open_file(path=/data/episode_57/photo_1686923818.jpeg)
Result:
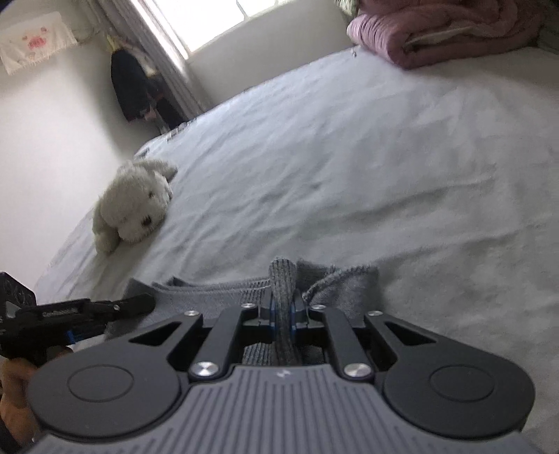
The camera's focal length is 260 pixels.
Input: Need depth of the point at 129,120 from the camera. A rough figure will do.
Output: The point at 129,120 sits about 75 inches away.
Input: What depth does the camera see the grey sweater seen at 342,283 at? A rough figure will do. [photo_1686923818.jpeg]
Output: I'd say 6 inches.
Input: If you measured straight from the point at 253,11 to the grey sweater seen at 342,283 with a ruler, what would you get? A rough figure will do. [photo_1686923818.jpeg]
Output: Best guess: 95 inches.
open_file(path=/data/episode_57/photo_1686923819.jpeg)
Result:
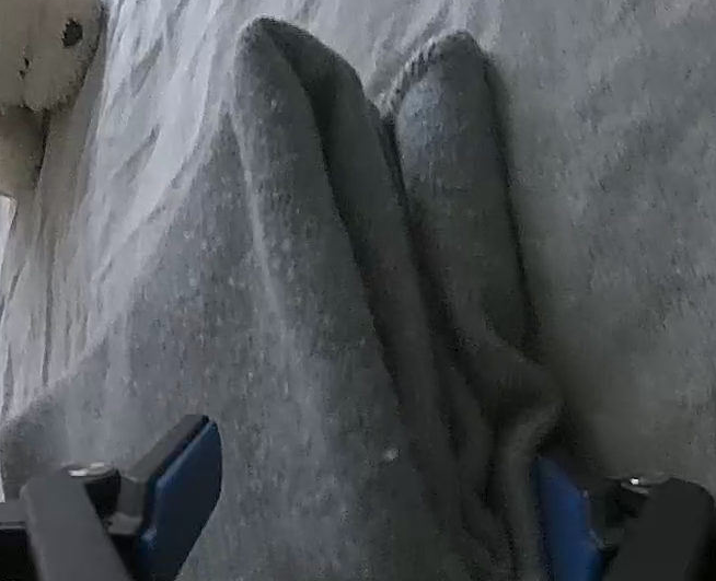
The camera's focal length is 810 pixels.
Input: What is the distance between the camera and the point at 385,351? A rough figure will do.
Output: That's 5 inches.
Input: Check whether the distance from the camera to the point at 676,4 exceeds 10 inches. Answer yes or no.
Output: no
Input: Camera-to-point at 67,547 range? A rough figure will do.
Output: Depth: 3 inches.
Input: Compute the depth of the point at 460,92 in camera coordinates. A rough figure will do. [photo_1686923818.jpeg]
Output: The point at 460,92 sits about 11 inches away.
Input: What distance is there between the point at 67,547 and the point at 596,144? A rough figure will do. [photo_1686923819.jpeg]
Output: Looks like 4 inches.
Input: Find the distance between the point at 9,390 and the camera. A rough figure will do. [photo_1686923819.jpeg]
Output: Approximately 25 inches.
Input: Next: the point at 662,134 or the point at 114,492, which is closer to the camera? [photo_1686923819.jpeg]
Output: The point at 114,492 is the nearer one.
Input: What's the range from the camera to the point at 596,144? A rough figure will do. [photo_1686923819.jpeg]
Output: The camera is 6 inches from the point at 596,144.
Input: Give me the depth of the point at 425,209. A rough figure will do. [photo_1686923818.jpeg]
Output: Its depth is about 7 inches.
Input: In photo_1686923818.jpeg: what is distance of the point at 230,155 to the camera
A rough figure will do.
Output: Close to 19 inches.
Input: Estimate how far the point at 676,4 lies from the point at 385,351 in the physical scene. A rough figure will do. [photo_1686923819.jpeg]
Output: roughly 3 inches
